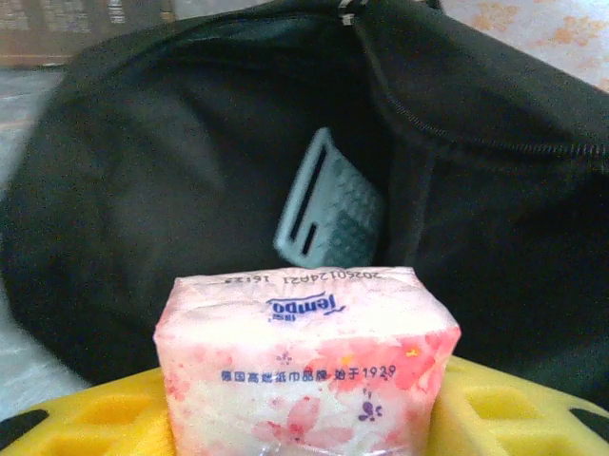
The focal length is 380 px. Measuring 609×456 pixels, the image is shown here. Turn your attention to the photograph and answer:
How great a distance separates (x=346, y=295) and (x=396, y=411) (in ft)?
0.071

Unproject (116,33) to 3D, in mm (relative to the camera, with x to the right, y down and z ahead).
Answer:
(-139, -149, 281)

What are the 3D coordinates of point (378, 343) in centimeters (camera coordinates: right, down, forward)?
(1.3, 1.9, 6.1)

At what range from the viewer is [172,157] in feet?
0.676

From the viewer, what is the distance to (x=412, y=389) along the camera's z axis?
0.065m

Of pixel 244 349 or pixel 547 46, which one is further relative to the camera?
pixel 547 46

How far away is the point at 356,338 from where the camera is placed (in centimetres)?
6.1

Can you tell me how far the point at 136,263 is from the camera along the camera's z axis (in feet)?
0.638

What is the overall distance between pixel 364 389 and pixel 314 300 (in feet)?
0.057

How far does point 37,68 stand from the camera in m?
0.257

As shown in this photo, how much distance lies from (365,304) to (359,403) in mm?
17

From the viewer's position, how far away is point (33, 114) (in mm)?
258

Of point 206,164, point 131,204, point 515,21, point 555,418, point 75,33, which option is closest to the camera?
point 555,418

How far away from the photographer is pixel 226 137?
22.1 centimetres

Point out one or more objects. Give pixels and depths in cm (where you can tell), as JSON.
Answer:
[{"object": "pink-and-white tissue pack", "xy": [304, 361], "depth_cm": 6.0}, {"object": "grey-teal calculator", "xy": [333, 214]}]

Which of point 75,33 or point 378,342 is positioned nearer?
point 378,342

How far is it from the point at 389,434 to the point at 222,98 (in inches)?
7.77

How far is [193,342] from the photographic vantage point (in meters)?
0.060
